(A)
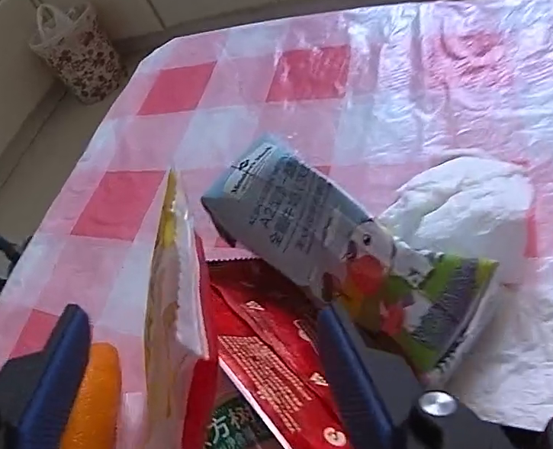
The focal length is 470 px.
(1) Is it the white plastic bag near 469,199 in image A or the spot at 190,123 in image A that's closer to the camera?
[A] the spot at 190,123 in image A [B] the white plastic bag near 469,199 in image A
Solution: [B] the white plastic bag near 469,199 in image A
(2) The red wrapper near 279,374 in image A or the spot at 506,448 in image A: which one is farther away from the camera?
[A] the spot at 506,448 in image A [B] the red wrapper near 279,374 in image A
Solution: [B] the red wrapper near 279,374 in image A
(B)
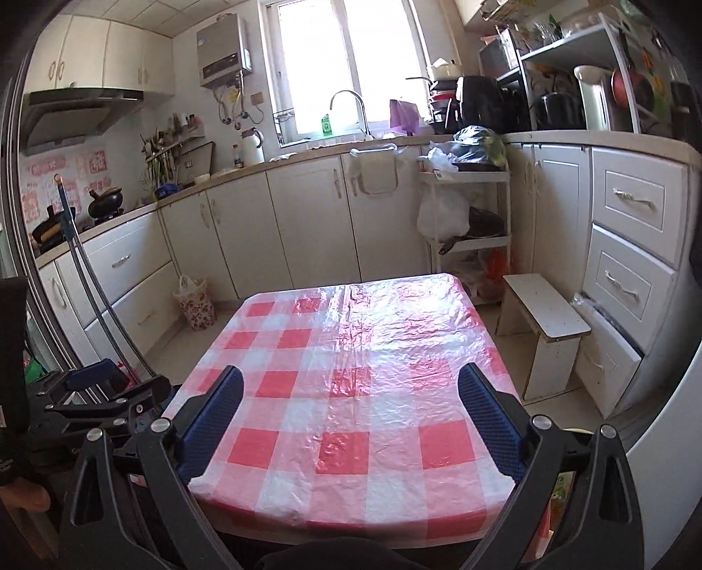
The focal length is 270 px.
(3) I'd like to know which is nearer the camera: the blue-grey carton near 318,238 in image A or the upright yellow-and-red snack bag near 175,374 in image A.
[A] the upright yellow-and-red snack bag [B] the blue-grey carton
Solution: [A] the upright yellow-and-red snack bag
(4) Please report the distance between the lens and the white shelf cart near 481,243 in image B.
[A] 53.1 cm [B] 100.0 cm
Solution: [B] 100.0 cm
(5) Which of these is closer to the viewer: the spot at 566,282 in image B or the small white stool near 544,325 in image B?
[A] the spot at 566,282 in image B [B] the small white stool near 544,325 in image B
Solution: [B] the small white stool near 544,325 in image B
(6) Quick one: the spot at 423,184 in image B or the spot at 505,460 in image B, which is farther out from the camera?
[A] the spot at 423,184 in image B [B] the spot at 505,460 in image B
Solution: [A] the spot at 423,184 in image B
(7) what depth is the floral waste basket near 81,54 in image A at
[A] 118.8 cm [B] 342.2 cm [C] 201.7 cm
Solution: [A] 118.8 cm
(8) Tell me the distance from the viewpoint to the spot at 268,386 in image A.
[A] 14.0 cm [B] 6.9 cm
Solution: [A] 14.0 cm
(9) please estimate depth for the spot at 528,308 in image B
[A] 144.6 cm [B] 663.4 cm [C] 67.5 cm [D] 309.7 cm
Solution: [C] 67.5 cm
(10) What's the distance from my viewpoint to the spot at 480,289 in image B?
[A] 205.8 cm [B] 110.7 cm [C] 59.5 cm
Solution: [B] 110.7 cm
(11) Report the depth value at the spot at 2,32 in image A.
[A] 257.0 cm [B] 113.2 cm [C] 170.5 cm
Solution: [B] 113.2 cm
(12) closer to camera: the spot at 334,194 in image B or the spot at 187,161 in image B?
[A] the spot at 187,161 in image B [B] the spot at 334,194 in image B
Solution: [B] the spot at 334,194 in image B
